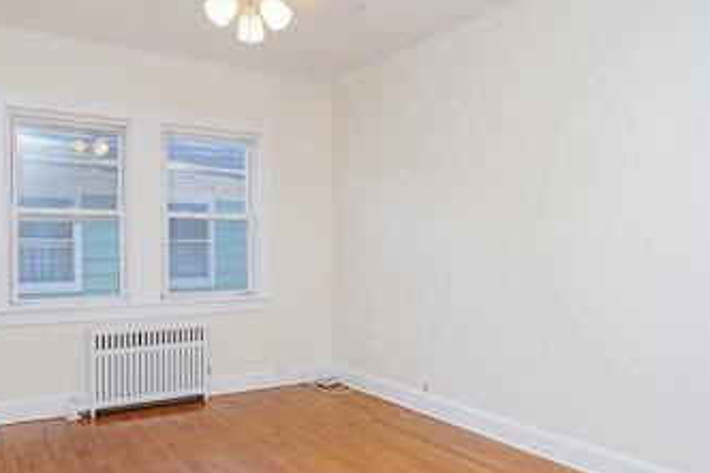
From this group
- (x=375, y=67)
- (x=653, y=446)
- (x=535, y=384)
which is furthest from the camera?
(x=375, y=67)

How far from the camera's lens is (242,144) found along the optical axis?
5.36 meters

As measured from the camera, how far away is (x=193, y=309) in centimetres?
501

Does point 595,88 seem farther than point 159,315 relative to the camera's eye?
No

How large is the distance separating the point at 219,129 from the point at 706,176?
368 centimetres

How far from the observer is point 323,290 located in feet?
18.4

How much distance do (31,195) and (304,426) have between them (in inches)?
101

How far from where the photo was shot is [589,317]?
3.28m

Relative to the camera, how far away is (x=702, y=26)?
2.77 meters

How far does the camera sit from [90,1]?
3.81 metres

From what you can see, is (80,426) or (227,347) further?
(227,347)

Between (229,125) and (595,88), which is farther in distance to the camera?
(229,125)

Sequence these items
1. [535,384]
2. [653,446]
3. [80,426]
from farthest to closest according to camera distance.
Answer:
[80,426], [535,384], [653,446]

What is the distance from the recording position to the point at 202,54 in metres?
4.84

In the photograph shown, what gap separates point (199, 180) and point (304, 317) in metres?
1.50

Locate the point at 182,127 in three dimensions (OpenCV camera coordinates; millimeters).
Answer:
(-1374, -870, 4987)

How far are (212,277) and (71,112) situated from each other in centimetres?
166

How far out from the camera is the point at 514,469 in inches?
131

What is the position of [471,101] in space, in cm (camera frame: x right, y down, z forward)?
(79, -90, 409)

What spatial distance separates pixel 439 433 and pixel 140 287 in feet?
8.27

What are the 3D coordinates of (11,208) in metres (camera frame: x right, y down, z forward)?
(-2.40, -0.19, 4.40)

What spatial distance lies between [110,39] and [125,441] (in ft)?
9.20

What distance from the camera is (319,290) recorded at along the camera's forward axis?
559 centimetres
